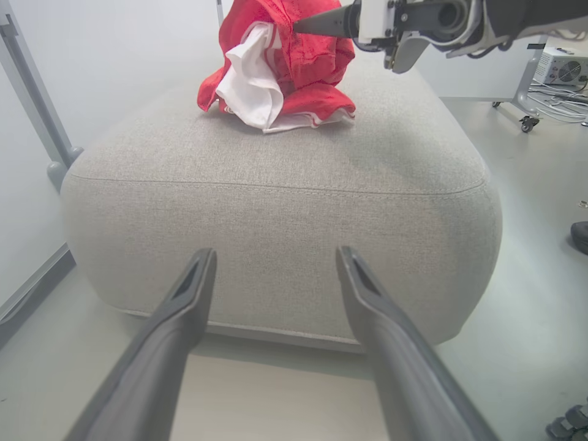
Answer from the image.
What's the depth of the sofa at 282,233 in this frame?

Approximately 0.319 m

What's the depth of the surface at 273,414 in this frame?

Approximately 0.440 m

What's the depth of the surface at 217,339 in this frame?

Approximately 0.542 m

What's the depth of the surface at 60,309 in this frame?

Approximately 0.601 m

What's the depth of the surface at 470,160 in this frame?

Approximately 0.336 m

What's the depth of the surface at 70,264 in this frame?

Approximately 0.699 m

What's the camera's distance to the surface at 8,72?

Approximately 0.511 m

